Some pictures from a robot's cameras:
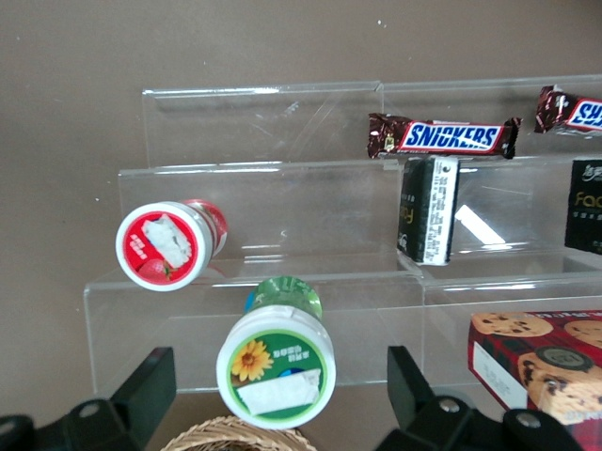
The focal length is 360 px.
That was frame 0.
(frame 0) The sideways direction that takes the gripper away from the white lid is right.
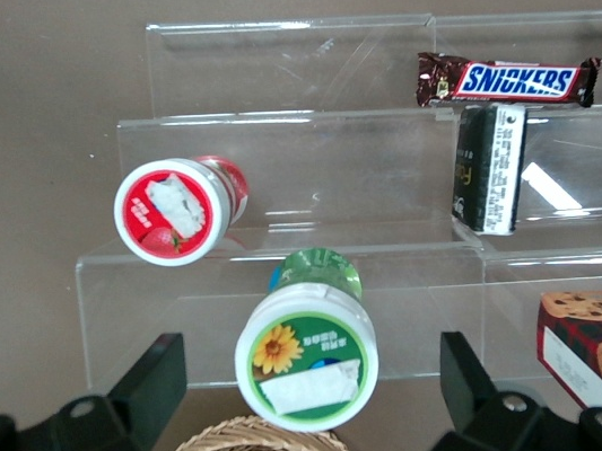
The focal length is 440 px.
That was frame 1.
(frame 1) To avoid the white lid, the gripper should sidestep right.
